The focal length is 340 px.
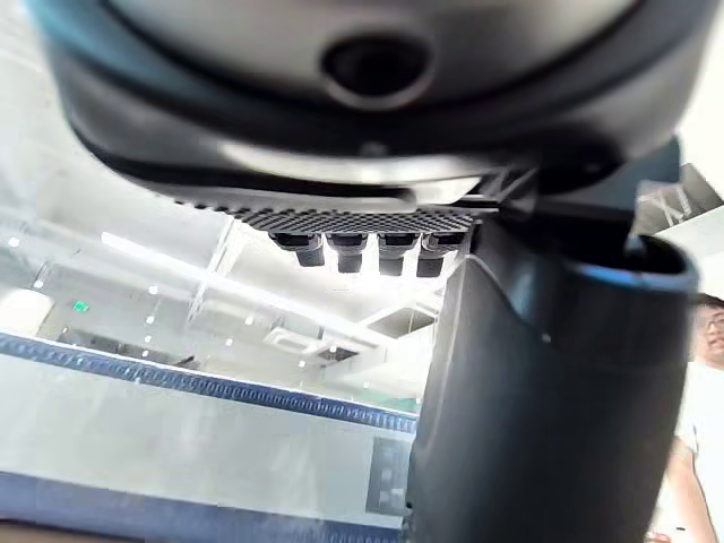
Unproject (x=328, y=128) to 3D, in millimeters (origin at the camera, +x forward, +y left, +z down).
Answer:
(45, 6, -22)

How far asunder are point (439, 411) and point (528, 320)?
0.088ft

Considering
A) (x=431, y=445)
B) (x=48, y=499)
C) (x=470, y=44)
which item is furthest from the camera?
(x=48, y=499)

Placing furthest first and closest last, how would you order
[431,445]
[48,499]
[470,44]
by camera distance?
[48,499] → [431,445] → [470,44]

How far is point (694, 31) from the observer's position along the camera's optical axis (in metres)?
0.036

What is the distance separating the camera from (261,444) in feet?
0.517

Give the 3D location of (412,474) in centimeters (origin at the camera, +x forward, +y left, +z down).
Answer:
(7.8, -0.8, 4.1)

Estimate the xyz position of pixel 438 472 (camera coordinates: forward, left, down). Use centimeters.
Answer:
(6.4, -1.1, 3.4)

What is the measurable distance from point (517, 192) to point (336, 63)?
0.032 m

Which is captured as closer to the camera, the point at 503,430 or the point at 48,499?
the point at 503,430

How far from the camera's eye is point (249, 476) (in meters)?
0.149

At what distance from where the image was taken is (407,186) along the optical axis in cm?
5.4

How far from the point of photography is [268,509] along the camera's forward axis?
0.143 m

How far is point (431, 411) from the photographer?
0.071 metres

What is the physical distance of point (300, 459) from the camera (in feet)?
0.519

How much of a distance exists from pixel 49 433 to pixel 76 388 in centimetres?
1.9

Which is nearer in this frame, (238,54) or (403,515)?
(238,54)

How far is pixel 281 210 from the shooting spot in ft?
0.225

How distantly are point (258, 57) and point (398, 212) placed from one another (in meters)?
0.035

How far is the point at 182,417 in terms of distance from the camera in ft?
0.505

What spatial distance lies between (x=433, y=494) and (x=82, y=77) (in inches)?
3.27

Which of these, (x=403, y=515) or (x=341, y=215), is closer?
(x=341, y=215)

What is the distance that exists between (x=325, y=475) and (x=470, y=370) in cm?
12.9
